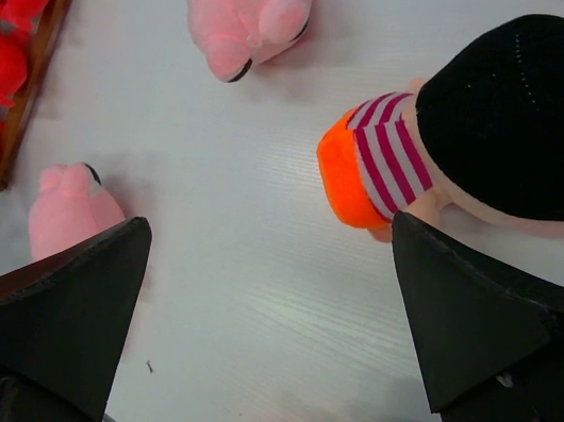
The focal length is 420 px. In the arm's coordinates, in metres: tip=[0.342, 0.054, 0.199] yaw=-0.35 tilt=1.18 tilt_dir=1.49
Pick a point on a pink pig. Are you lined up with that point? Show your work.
Pink pig: at (72, 209)
Spot straight below the gripper: (413, 245)
Offset right in the picture ~ -0.291 m
Offset up in the picture ~ 0.039 m
Picture right, in the arm's axes = (cos(yaw), sin(yaw)) = (cos(-0.35), sin(-0.35)) = (0.939, -0.343)
Picture up, in the arm's axes = (-sin(yaw), cos(yaw)) = (0.343, 0.939)
Move = offset right * picture right + offset up * picture up = -0.291 * (0.939, -0.343) + 0.039 * (0.343, 0.939) = (-0.260, 0.136) m
Target = tip + move = (0.342, 0.054) + (-0.260, 0.136) = (0.082, 0.190) m
Distance to move = sqrt((-0.260)**2 + 0.136**2) = 0.293 m
Lined up (within 0.02 m)? 0.293 >= 0.02, so no
